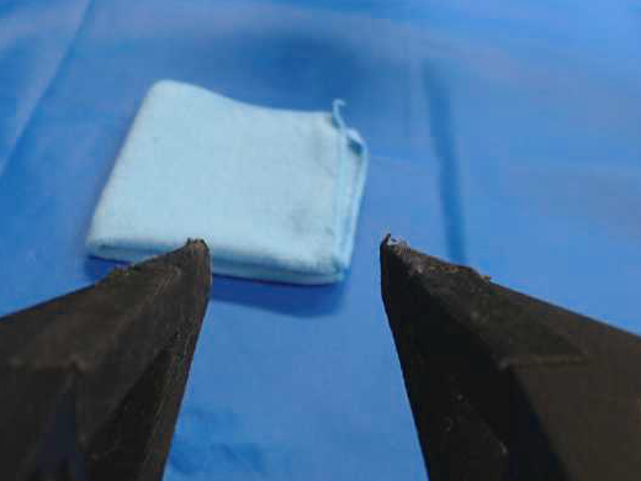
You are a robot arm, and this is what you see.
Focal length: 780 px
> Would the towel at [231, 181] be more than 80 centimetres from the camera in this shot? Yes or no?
No.
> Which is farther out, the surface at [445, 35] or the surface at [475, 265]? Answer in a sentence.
For the surface at [445, 35] versus the surface at [475, 265], the deeper object is the surface at [445, 35].
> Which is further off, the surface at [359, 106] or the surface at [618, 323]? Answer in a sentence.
Of the surface at [359, 106] and the surface at [618, 323], the one sitting further away is the surface at [359, 106].
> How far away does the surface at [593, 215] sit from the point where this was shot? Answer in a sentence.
The estimated depth of the surface at [593, 215] from the camera is 52.5 centimetres.
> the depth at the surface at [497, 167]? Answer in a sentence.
The camera is separated from the surface at [497, 167] by 54.8 centimetres.
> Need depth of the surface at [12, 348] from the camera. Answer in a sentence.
The distance between the camera and the surface at [12, 348] comes out to 8.5 centimetres.
